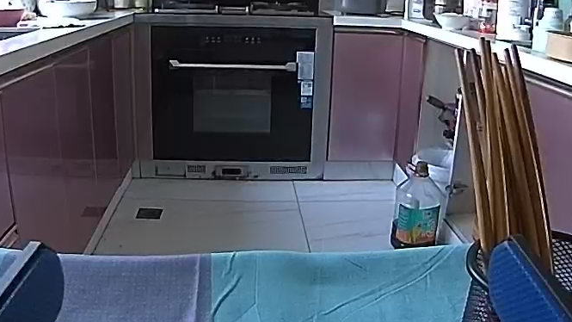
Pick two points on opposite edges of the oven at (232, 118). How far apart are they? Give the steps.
Physical span ≈ 76.2 cm
Endpoints: (232, 177), (234, 15)
Span in the image = √((234 − 232)² + (177 − 15)²) = 162 px
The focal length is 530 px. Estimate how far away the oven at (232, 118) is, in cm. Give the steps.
Distance = focal length × physical span ÷ span in the image = 530 × 76.2 ÷ 162 = 249.3 cm
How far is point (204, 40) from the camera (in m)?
2.368
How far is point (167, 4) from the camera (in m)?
2.498
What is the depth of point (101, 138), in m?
1.877
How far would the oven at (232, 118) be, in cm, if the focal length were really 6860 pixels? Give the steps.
Distance = focal length × physical span ÷ span in the image = 6860 × 76.2 ÷ 162 = 3226.7 cm
